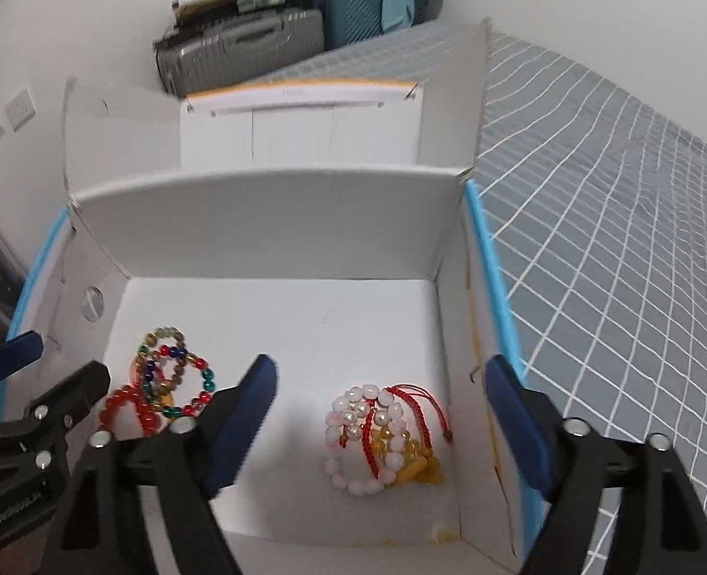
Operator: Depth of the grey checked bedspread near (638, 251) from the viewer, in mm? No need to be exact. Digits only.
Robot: 317
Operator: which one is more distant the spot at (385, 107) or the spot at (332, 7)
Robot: spot at (332, 7)
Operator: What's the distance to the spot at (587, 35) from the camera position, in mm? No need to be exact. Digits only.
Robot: 552
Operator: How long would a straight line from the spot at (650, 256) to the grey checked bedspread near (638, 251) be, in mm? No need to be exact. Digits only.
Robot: 26
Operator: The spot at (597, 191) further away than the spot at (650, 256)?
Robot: yes
